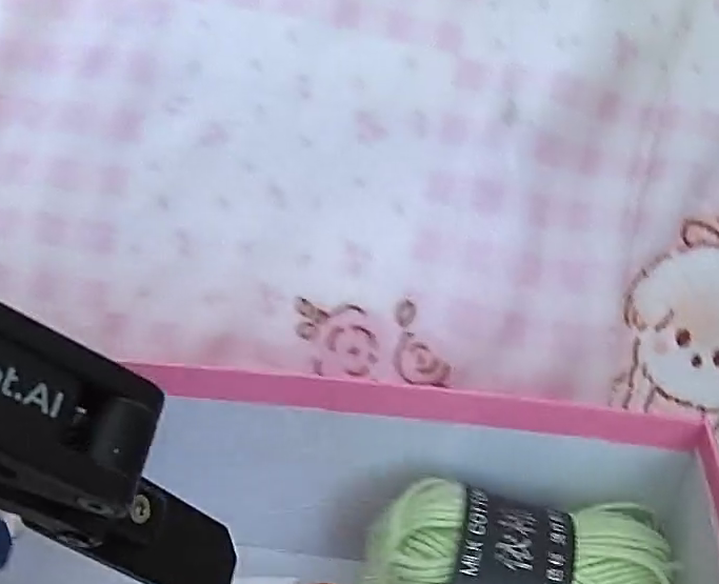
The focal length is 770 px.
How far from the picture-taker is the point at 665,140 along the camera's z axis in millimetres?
361

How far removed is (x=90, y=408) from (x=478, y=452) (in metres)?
0.21

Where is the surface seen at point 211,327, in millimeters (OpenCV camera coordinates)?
(-71, 16, 375)

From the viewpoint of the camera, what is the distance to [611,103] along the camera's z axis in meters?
0.36

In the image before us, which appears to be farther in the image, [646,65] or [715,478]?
[646,65]

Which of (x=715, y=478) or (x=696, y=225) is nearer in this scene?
(x=715, y=478)

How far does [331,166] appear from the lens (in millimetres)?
373

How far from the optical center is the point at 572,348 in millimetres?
356

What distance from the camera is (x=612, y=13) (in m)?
0.36

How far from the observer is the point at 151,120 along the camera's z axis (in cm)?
37.1

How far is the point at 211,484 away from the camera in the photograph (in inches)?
12.58

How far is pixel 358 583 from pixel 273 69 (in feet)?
0.80

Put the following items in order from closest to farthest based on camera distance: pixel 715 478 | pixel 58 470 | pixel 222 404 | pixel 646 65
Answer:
pixel 58 470 → pixel 715 478 → pixel 222 404 → pixel 646 65

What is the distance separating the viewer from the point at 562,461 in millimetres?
282

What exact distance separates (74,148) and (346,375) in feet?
0.58

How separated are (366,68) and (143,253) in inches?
5.42

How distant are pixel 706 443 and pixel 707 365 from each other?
0.373ft

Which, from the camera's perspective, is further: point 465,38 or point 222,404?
point 465,38

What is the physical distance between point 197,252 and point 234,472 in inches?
4.52

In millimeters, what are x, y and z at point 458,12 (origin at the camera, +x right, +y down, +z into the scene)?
(46, -138, 366)

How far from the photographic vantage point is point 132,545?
134mm

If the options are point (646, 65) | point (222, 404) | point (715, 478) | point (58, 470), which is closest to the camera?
point (58, 470)

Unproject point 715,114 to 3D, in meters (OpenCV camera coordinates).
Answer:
(0.175, -0.096, 0.361)
